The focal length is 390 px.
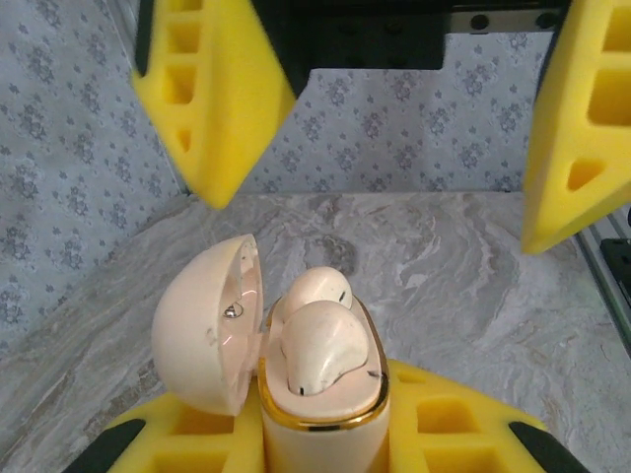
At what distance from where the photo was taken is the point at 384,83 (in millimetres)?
661

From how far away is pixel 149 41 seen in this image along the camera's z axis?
3.94 inches

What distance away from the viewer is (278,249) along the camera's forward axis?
0.597 m

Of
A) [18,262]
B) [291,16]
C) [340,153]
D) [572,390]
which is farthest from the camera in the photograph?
[340,153]

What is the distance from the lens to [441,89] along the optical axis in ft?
2.110

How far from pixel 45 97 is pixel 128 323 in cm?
36.2

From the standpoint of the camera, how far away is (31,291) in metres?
0.547

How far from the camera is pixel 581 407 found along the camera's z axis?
1.088 feet

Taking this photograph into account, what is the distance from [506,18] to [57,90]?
0.671 meters

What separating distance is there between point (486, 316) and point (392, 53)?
0.366 metres

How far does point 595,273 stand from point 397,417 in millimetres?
508

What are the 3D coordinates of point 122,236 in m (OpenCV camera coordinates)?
(-0.365, 0.000, 0.710)

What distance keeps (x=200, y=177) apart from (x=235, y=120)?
22 mm

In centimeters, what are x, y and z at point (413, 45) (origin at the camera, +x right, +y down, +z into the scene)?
(3.2, -6.6, 13.2)

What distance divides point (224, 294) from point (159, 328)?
12mm

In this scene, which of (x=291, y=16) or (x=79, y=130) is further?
(x=79, y=130)

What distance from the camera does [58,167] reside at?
588 millimetres

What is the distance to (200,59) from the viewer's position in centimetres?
9.5

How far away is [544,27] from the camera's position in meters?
0.123

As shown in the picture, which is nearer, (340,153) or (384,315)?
(384,315)

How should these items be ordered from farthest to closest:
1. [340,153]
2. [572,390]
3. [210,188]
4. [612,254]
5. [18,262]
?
[340,153], [18,262], [612,254], [572,390], [210,188]

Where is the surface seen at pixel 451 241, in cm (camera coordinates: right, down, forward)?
(18.5, 0.7, 54.8)

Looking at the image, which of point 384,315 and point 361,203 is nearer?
point 384,315
